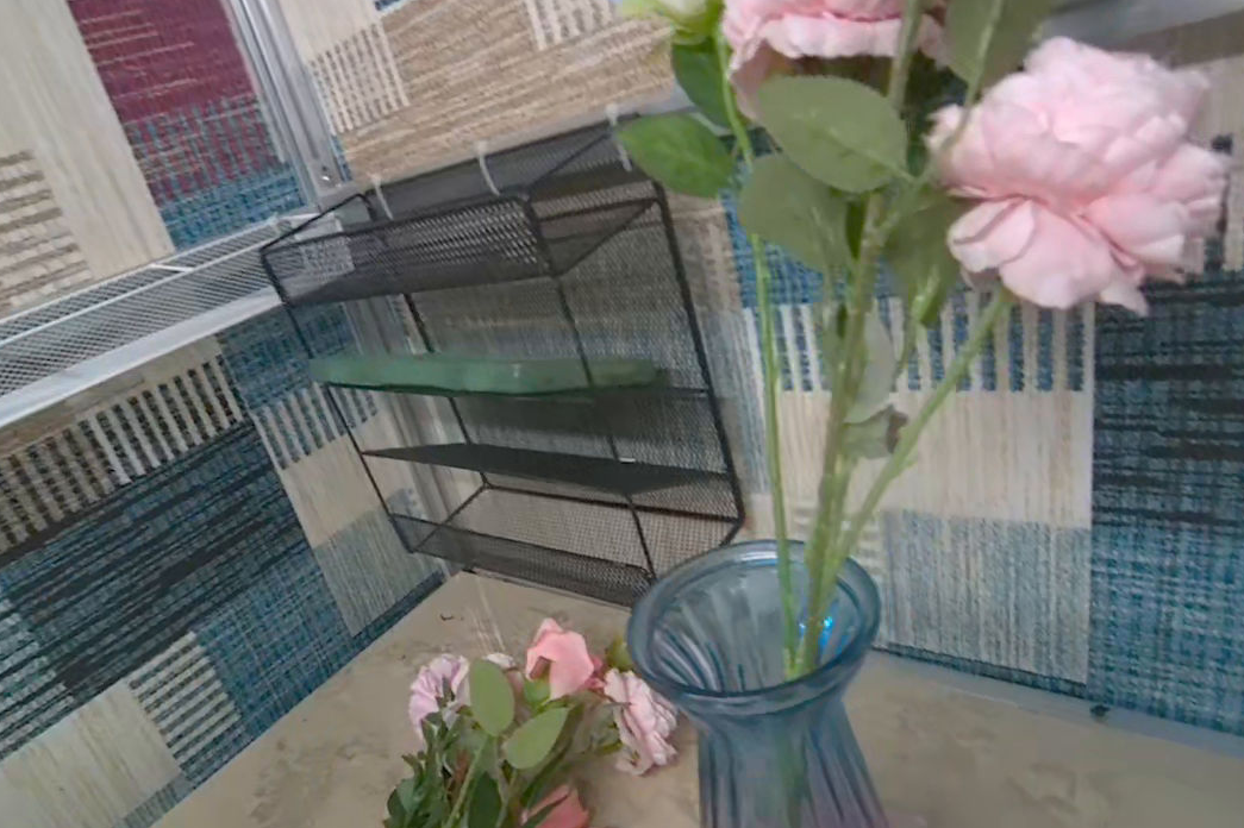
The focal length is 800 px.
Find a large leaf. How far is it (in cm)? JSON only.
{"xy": [830, 120], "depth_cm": 24.6}
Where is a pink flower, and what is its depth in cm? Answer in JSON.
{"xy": [1083, 170], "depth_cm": 21.2}
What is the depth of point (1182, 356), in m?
0.424
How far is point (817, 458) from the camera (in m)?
0.603
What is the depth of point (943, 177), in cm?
24.0
